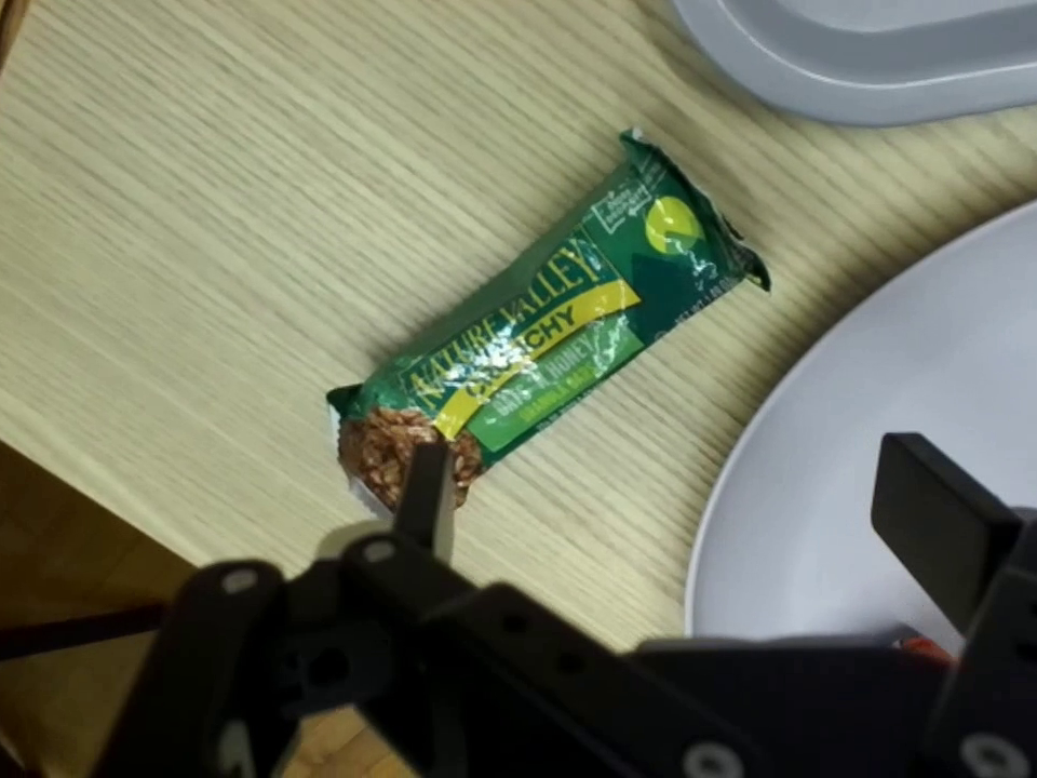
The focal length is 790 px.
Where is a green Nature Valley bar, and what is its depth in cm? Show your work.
Pixel: (540, 323)
Edges: (359, 502), (708, 198)
Size in pixels = √((708 − 359)² + (502 − 198)²) = 463 px
True size ≈ 13.1 cm
Distance = focal length × true size ÷ size in pixels = 790 × 13.1 ÷ 463 = 22.4 cm
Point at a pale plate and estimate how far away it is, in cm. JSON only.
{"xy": [789, 433], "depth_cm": 22.6}
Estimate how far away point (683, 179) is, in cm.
19.9
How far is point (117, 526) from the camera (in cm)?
127.0
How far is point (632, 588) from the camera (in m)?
0.261
